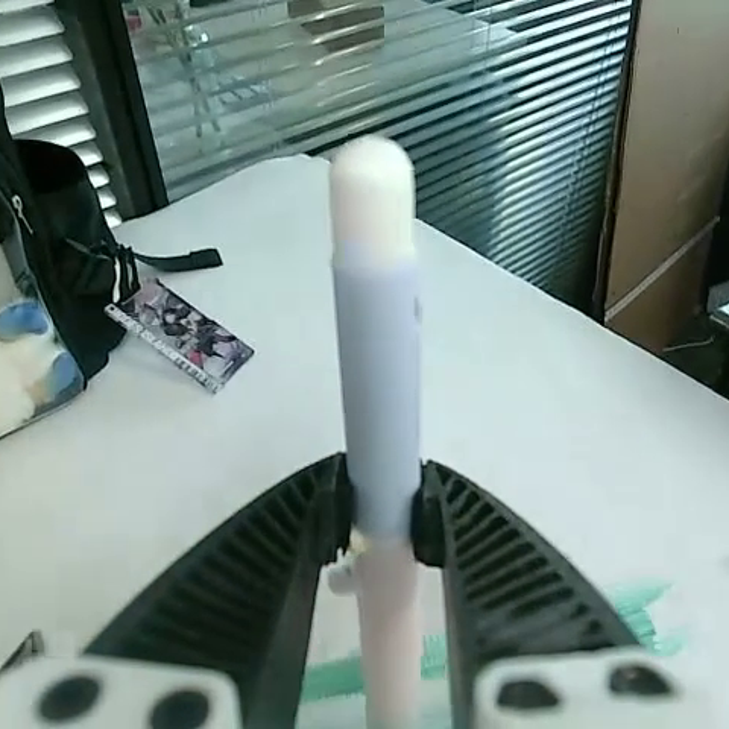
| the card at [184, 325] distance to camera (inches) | 20.4 |
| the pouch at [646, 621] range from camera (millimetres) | 382 |
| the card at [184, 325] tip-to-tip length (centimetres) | 9.4 |
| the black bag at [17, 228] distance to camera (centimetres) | 41.9 |
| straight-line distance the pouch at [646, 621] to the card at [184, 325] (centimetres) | 37.3 |
